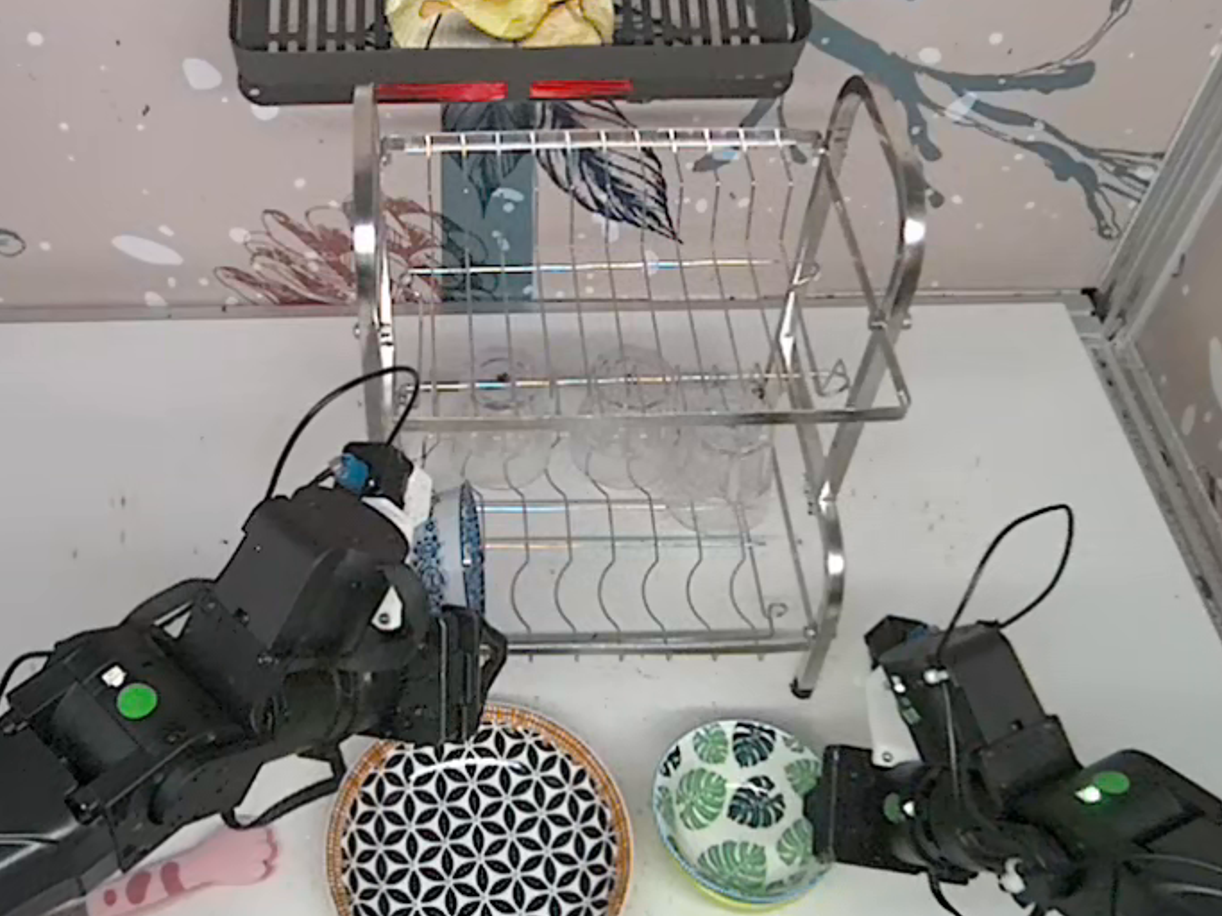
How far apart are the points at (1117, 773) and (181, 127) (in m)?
0.85
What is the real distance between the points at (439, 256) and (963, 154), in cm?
47.9
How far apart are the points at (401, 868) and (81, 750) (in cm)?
43.0
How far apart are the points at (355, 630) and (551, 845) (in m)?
0.39
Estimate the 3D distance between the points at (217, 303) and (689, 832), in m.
0.68
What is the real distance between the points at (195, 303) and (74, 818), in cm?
83.9
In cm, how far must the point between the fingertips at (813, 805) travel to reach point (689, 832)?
8.3
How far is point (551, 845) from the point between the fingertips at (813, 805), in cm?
17.4
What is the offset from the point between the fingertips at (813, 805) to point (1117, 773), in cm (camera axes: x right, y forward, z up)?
7.3, -24.2, 8.7
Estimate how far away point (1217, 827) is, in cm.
57.6
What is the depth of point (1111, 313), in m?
1.26
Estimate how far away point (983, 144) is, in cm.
115.2
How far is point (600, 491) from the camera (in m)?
1.04
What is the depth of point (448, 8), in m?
0.89
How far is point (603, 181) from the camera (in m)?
1.19
